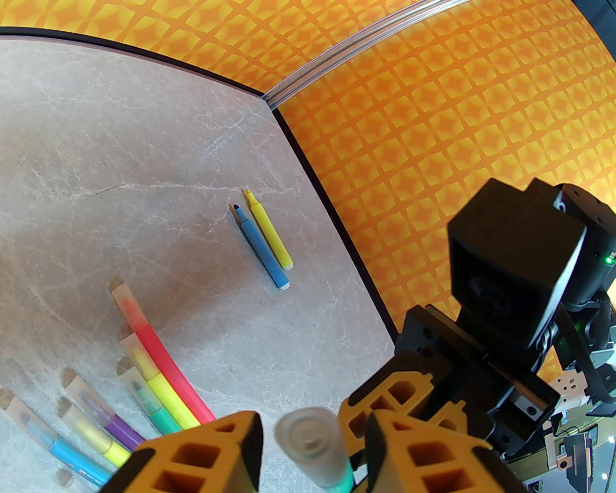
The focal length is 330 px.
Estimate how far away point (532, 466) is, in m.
1.90
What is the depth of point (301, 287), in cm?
45.5
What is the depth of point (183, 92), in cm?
40.8
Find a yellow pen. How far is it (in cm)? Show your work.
Location: (255, 206)
Opposite edges: (246, 190), (289, 269)
Span in the image = √((289 − 246)² + (269 − 190)²) = 90 px
True span ≈ 12.1 cm
Distance = focal length × true span ÷ span in the image = 330 × 12.1 ÷ 90 = 44.4 cm
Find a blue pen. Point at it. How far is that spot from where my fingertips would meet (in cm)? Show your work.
Where the fingertips would meet: pixel (289, 407), depth ≈ 9.2 cm
Blue pen: pixel (253, 237), depth ≈ 39.2 cm
Forward = object depth − fingertip depth = 39.2 − 9.2 = 30.0 cm
Right of the fingertips ≈ -5.9 cm
Down from the fingertips ≈ -7.2 cm
Distance = √(forward² + right² + down²) = √(30.0² + (-5.9)² + (-7.2)²) = 31.4 cm
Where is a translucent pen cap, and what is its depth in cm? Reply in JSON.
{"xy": [75, 387], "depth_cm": 15.4}
